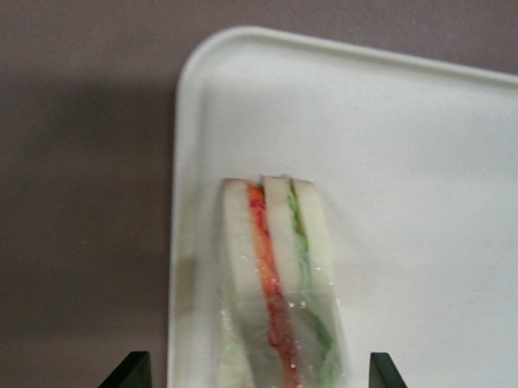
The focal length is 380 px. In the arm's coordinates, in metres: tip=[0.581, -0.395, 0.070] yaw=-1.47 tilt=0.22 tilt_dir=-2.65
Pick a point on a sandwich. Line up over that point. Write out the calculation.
Sandwich: at (284, 320)
Where the gripper would land: (263, 358)
Error right in the image ≈ 0.010 m
Error up in the image ≈ 0.011 m
Image right, in the arm's axes = (cos(yaw), sin(yaw)) = (cos(-1.47), sin(-1.47)) = (0.101, -0.995)
Image up, in the arm's axes = (-sin(yaw), cos(yaw)) = (0.995, 0.101)
Move = error right × image right + error up × image up = 0.010 × (0.101, -0.995) + 0.011 × (0.995, 0.101) = (0.012, -0.009) m
Target = tip + move = (0.581, -0.395) + (0.012, -0.009) = (0.593, -0.404) m
Distance to move = √(0.012² + (-0.009)²) = 0.015 m
Already lined up (within 0.02 m)? 0.015 < 0.02, so yes
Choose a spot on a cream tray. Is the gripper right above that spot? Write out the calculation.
Cream tray: at (445, 194)
Where the gripper would land: (263, 358)
Error right in the image ≈ 0.109 m
Error up in the image ≈ 0.051 m
Image right, in the arm's axes = (cos(yaw), sin(yaw)) = (cos(-1.47), sin(-1.47)) = (0.101, -0.995)
Image up, in the arm's axes = (-sin(yaw), cos(yaw)) = (0.995, 0.101)
Move = error right × image right + error up × image up = 0.109 × (0.101, -0.995) + 0.051 × (0.995, 0.101) = (0.062, -0.103) m
Target = tip + move = (0.581, -0.395) + (0.062, -0.103) = (0.643, -0.498) m
Distance to move = √(0.062² + (-0.103)²) = 0.120 m
Lined up (within 0.02 m)? 0.120 ≥ 0.02, so no
